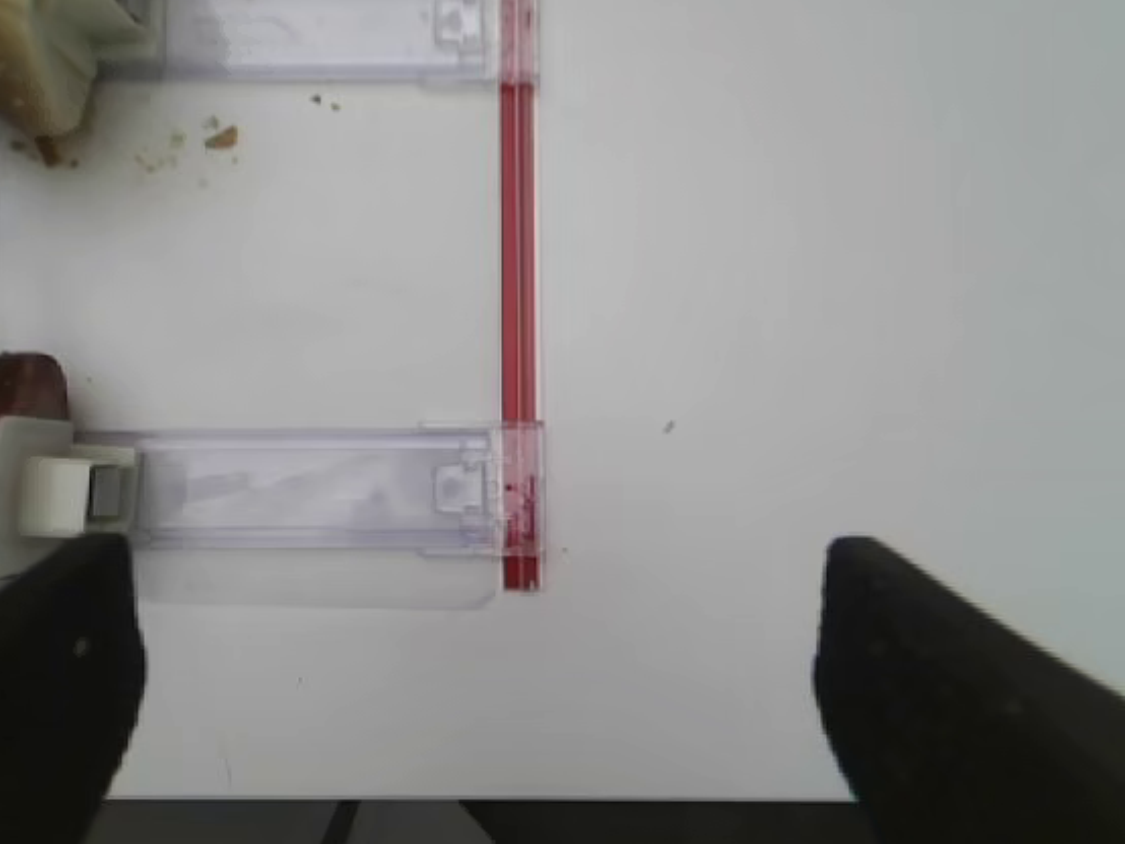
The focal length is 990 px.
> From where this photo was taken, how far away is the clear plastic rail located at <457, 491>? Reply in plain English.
The distance between the lens and the clear plastic rail located at <457, 491> is 11.4 inches.
